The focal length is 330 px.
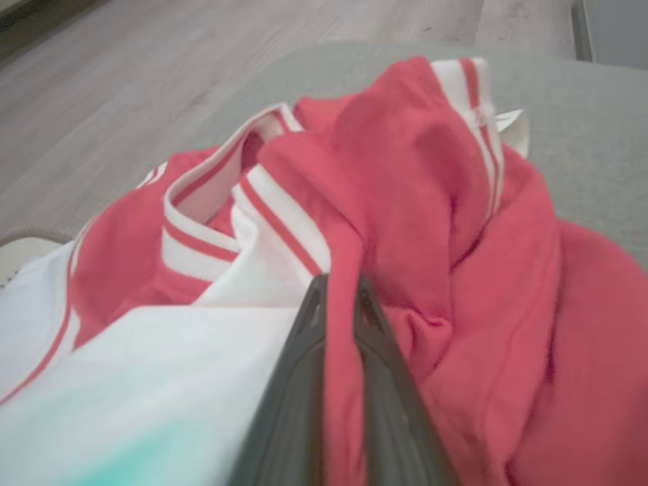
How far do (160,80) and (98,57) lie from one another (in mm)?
325

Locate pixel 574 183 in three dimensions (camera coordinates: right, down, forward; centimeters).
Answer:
(11.9, -2.8, 15.0)

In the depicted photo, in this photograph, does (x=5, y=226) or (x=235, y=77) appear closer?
(x=5, y=226)

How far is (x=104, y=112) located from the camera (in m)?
0.918

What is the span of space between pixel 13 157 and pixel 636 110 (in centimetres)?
115.4

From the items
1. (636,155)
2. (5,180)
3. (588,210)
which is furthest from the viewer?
(5,180)

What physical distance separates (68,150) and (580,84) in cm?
100.8

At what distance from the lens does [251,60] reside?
1.050 metres

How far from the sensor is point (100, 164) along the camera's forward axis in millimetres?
785

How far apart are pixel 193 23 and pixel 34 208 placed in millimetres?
917

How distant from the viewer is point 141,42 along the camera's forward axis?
1.174 meters

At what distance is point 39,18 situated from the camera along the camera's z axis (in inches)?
54.93

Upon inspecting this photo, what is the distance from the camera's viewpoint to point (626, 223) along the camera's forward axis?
0.435 feet

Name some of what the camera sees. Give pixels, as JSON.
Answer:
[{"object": "red garment", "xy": [448, 270]}]

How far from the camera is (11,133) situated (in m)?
0.888

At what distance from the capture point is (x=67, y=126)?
88.7 centimetres

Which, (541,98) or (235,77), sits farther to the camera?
(235,77)

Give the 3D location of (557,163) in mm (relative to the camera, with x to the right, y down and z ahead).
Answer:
(117, -40, 159)
